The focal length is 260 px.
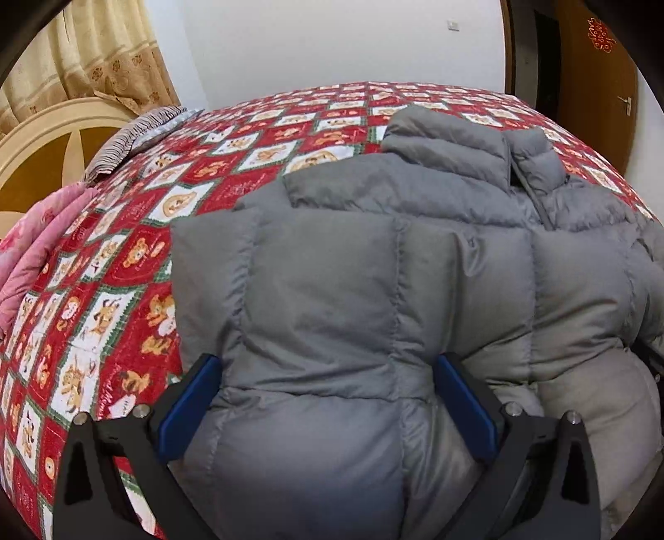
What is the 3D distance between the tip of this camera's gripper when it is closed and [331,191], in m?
0.092

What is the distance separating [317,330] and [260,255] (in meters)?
0.042

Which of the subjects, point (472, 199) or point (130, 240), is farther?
point (130, 240)

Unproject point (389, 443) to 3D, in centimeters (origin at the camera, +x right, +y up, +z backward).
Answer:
(2.3, -5.6, -7.7)

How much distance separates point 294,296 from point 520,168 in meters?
0.203

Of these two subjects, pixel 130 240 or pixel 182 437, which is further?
pixel 130 240

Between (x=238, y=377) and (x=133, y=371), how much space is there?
0.100 m

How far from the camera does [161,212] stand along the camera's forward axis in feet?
0.865

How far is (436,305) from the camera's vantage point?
0.099 metres

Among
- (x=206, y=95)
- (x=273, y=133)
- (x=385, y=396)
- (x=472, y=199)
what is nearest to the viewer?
(x=385, y=396)

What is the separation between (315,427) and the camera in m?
0.081

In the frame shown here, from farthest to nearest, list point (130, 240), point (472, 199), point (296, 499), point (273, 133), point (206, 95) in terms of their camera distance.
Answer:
point (206, 95) → point (273, 133) → point (130, 240) → point (472, 199) → point (296, 499)

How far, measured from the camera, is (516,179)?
0.502ft

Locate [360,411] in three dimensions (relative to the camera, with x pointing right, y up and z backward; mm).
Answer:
(13, -46, -85)

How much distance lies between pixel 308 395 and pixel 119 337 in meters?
0.165

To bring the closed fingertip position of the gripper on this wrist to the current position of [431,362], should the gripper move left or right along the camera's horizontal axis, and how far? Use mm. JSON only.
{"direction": "right", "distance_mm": 45}

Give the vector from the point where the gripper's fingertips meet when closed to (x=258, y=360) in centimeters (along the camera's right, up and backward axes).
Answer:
(-2.6, 0.4, 3.3)

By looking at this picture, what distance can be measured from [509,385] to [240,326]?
0.411 ft

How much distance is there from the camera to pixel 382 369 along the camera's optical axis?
9.5 cm

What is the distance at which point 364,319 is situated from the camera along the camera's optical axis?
0.322 ft

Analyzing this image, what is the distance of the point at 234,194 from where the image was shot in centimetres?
24.9

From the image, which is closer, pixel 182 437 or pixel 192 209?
pixel 182 437

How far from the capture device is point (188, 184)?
300 millimetres

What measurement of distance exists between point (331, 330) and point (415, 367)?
0.126 feet

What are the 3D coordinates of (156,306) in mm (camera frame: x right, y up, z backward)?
(-129, -17, -164)

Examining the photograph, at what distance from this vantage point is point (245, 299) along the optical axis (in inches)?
4.10

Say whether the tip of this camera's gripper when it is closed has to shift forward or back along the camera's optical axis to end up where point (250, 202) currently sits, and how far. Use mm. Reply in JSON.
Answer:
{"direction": "forward", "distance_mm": 27}
